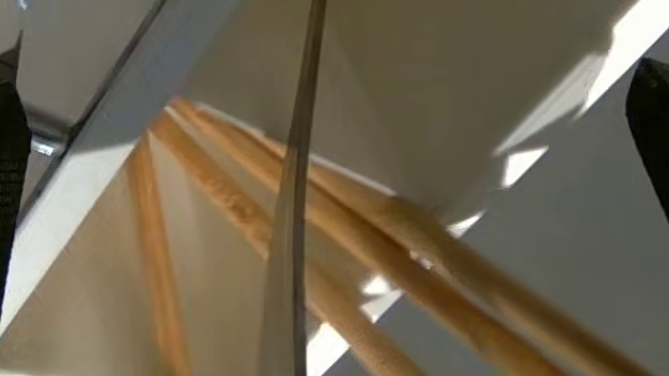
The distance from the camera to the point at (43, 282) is 17.2 cm.
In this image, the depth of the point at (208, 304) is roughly 19.0 cm.
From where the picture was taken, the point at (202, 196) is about 19.5 cm away.
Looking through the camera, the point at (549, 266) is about 23.1 cm away.
